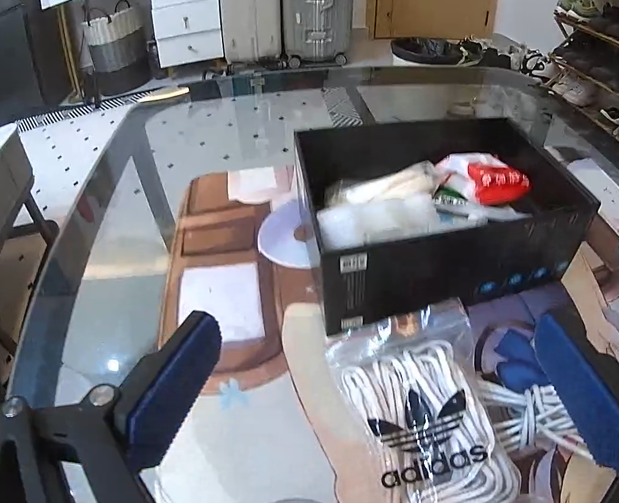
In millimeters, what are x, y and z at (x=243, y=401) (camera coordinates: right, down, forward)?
(-39, 83, 197)

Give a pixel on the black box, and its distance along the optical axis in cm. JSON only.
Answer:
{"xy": [443, 269], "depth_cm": 19.2}

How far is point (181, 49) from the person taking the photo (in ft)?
5.32

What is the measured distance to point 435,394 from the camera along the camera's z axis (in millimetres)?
158

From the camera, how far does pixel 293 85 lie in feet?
1.69

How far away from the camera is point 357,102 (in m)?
0.47

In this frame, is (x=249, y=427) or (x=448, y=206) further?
(x=448, y=206)

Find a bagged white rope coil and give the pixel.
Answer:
(381, 183)

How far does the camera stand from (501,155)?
0.902 feet

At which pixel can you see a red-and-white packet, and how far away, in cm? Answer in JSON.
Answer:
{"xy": [489, 177], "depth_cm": 23.1}

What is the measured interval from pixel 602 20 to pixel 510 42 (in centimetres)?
97.1

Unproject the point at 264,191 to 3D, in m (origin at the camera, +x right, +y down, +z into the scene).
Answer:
(-0.040, -0.051, 0.326)

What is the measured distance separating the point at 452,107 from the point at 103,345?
1.587 ft

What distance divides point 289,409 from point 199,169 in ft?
0.84

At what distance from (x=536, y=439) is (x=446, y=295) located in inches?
4.04

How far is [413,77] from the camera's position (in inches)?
20.86

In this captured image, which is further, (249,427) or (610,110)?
(610,110)

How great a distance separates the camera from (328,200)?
254 millimetres

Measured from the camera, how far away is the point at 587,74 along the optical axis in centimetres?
118.5

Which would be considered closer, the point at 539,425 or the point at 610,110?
the point at 539,425
